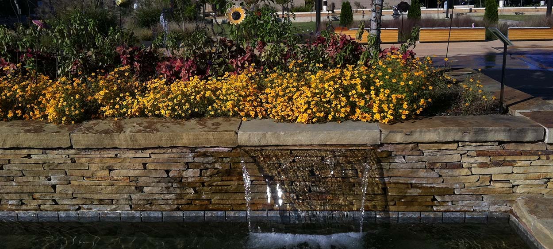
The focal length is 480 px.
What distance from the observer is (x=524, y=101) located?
16.3 feet

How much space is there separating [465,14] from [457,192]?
25918 millimetres

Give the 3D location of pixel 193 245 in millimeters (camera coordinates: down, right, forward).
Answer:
(1061, -730, 4211)

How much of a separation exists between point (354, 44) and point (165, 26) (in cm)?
756

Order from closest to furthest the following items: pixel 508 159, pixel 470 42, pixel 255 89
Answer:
pixel 508 159
pixel 255 89
pixel 470 42

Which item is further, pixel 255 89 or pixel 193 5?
pixel 193 5

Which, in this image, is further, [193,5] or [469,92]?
[193,5]

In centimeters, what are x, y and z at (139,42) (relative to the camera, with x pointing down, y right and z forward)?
(-134, -223, 780)

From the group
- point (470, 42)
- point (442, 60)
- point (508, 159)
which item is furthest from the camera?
point (470, 42)

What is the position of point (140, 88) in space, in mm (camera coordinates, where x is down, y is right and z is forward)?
(-390, -1493, 5234)

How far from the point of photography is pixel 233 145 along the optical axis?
4.19 metres

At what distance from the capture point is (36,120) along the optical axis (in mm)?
4738

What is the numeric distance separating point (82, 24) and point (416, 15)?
15.9 meters

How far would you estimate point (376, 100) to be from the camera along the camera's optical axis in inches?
173

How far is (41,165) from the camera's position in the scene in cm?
440

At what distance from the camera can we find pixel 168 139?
164 inches

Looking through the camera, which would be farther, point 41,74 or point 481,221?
point 41,74

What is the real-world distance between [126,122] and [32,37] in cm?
253

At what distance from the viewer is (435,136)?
4039mm

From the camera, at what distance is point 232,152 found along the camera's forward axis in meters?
4.25

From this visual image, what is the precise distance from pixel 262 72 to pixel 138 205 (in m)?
2.04

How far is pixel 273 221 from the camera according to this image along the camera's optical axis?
14.7ft

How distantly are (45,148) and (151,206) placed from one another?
109 centimetres
